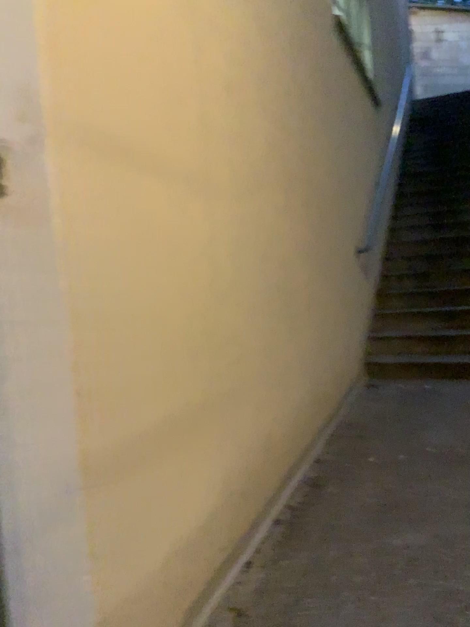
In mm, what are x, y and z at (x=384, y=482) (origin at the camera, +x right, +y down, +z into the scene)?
(626, 732, 2191)

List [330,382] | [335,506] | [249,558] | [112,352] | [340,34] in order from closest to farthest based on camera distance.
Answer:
[112,352], [249,558], [335,506], [330,382], [340,34]

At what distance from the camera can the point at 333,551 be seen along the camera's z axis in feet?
5.64

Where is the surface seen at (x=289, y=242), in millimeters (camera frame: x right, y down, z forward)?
(252, -294, 2412)

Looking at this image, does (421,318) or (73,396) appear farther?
(421,318)

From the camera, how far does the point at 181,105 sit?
1516 millimetres

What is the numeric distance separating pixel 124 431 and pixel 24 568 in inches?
13.3

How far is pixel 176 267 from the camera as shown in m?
1.43

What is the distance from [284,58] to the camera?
250cm

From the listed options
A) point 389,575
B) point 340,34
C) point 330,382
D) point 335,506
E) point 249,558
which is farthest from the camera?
point 340,34

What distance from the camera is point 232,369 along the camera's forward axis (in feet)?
5.77

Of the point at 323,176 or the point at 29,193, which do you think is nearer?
the point at 29,193

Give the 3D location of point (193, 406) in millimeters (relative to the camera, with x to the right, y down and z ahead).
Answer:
(-115, 283, 1489)

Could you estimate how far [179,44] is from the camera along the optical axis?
1.51 m

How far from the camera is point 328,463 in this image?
2.47 m

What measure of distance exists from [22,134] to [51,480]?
2.31 ft

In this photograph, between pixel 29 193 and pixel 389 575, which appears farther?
pixel 389 575

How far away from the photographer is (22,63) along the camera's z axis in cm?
105

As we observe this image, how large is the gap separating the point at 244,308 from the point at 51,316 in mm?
931

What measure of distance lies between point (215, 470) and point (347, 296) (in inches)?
91.7

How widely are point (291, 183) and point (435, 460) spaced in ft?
4.68

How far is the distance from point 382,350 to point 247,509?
113 inches

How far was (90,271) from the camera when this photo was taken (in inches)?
43.5
